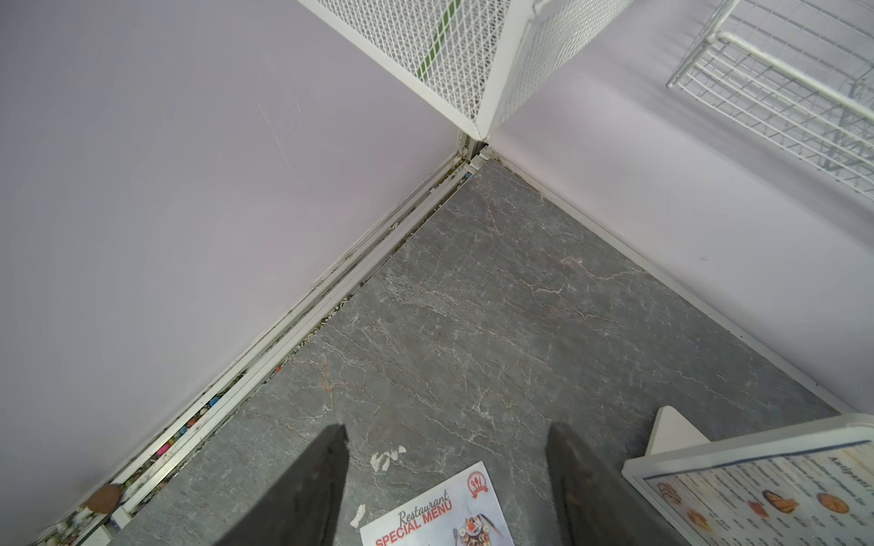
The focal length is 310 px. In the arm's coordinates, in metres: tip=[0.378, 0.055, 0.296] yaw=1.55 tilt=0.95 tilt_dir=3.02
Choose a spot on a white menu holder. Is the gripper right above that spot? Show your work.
White menu holder: pixel (781, 486)
Where the gripper would land: (404, 439)
Offset right in the picture ≈ 0.299 m
Offset up in the picture ≈ -0.033 m
Picture right, in the arm's axes = (cos(yaw), sin(yaw)) = (cos(1.55), sin(1.55)) = (0.021, 1.000)
Picture up, in the arm's axes = (-sin(yaw), cos(yaw)) = (-1.000, 0.021)
Move = offset right × picture right + offset up × picture up = 0.299 × (0.021, 1.000) + (-0.033) × (-1.000, 0.021) = (0.039, 0.298) m
Target = tip + move = (0.378, 0.055) + (0.039, 0.298) = (0.417, 0.353) m
Length of the move = √(0.039² + 0.298²) = 0.301 m
Lined up (within 0.02 m)? 0.301 ≥ 0.02, so no
